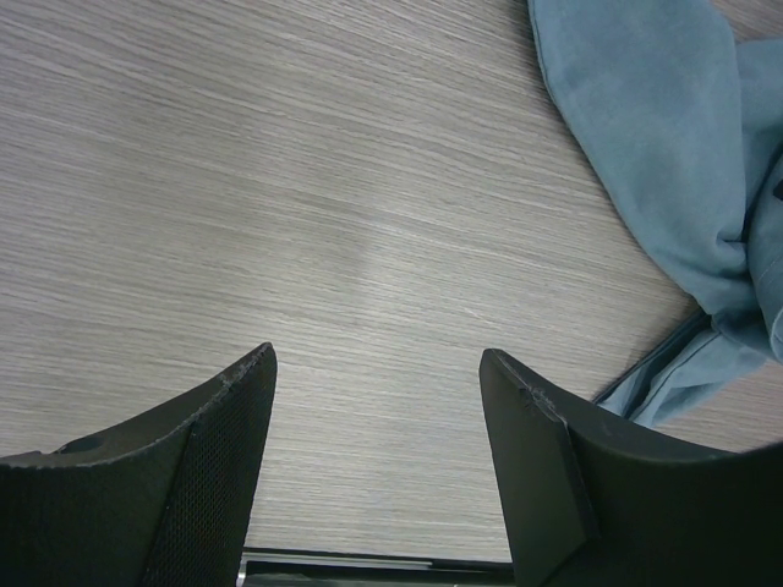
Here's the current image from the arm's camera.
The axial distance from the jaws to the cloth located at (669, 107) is 6.9 inches.
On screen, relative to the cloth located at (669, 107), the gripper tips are lower.
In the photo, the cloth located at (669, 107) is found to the right of the gripper.
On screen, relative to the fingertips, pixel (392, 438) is lower.
